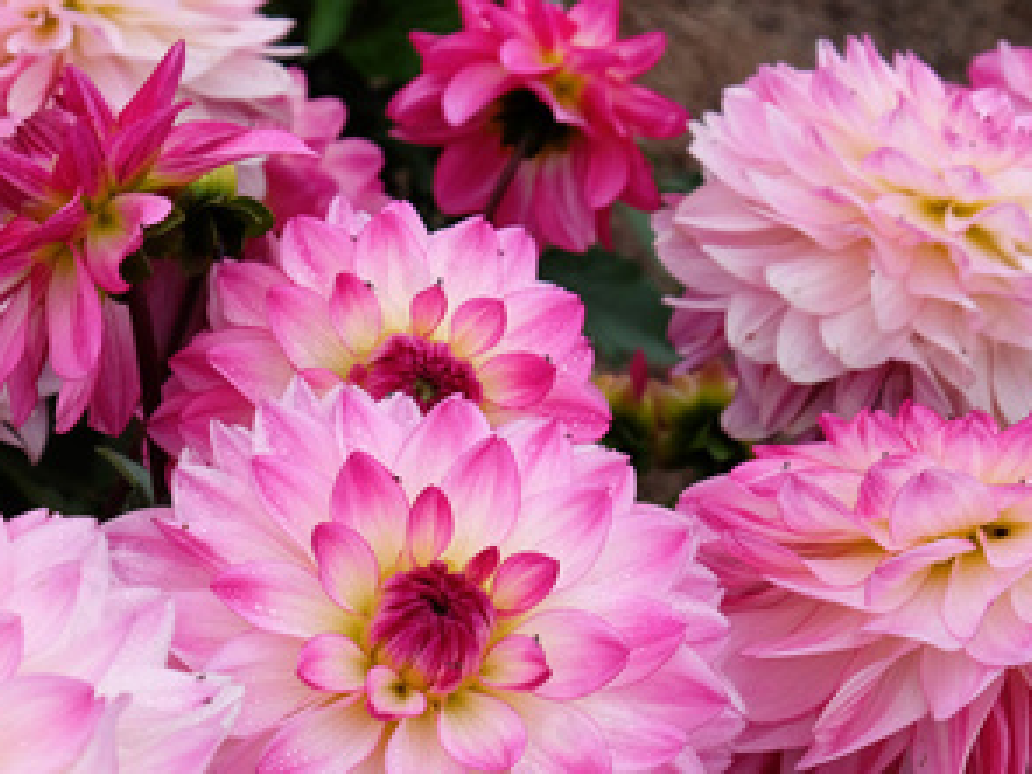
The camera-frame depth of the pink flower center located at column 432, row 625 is 50 cm.
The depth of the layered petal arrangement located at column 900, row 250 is 63 cm.
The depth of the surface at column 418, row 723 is 50 cm.
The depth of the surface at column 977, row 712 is 53 cm.
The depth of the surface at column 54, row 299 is 55 cm.
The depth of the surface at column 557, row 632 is 50 cm.
